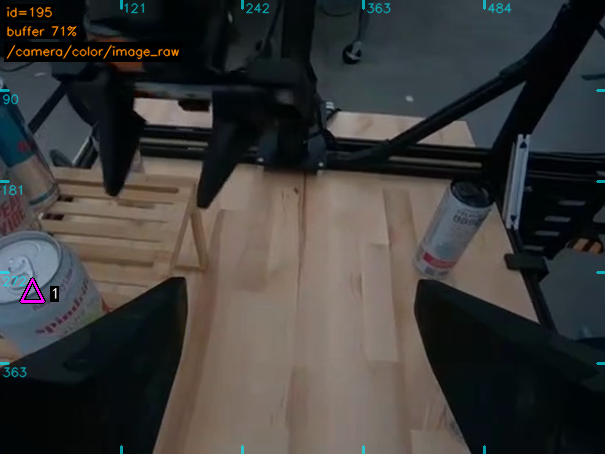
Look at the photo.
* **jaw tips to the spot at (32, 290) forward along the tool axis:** 4.7 in
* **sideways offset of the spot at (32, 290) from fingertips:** Left by 6.1 in
